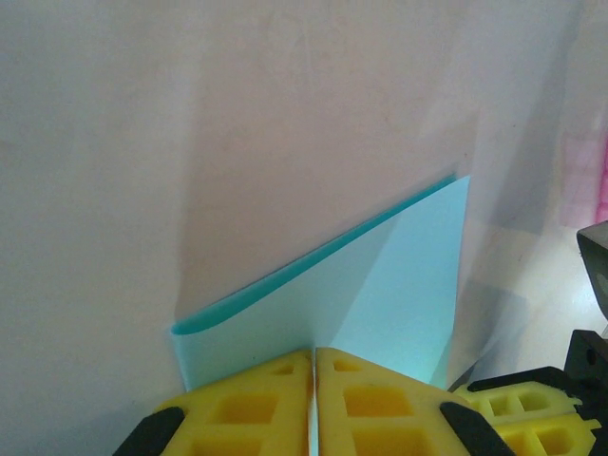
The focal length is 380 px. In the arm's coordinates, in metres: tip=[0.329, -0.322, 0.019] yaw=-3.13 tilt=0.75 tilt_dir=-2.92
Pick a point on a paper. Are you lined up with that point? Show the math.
Paper: at (372, 294)
Where the gripper would land if lowered straight down: (308, 365)
Error right in the image ~ 0.023 m
Error up in the image ~ 0.012 m
Image right, in the arm's axes = (cos(yaw), sin(yaw)) = (cos(-3.13), sin(-3.13)) = (-1.000, -0.012)
Image up, in the arm's axes = (-sin(yaw), cos(yaw)) = (0.012, -1.000)
Move = error right * image right + error up * image up = 0.023 * (-1.000, -0.012) + 0.012 * (0.012, -1.000) = (-0.023, -0.012) m
Goal = tip + move = (0.329, -0.322) + (-0.023, -0.012) = (0.306, -0.334) m
Distance to move = sqrt((-0.023)**2 + (-0.012)**2) = 0.026 m
Lined up (within 0.02 m)? 0.026 >= 0.02, so no
